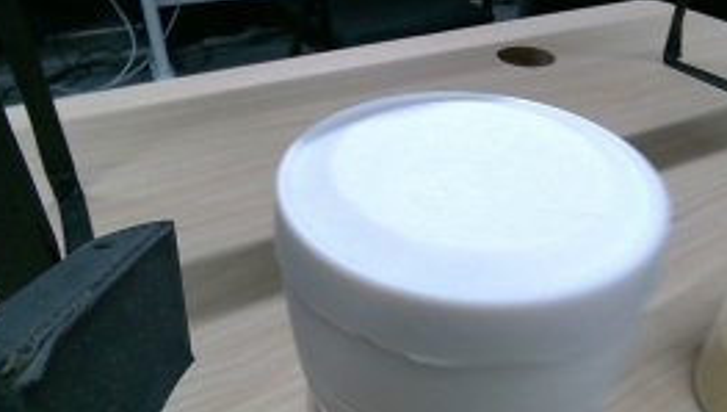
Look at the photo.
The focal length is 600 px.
If you measured from the camera, how much farther would the surface at (451, 1) be than the surface at (20, 156) in cm? No need to be exact.
The surface at (451, 1) is farther by 121 cm.
What's the range from the camera to the surface at (487, 142) in cm? No need to be exact.
Approximately 9 cm.
Estimate depth: the surface at (581, 200). Report lengths in cm. No need to be exact.
It's roughly 8 cm from the lens.
What's the distance from my viewpoint to the surface at (37, 327) in cm? No need to be exact.
About 7 cm from the camera.
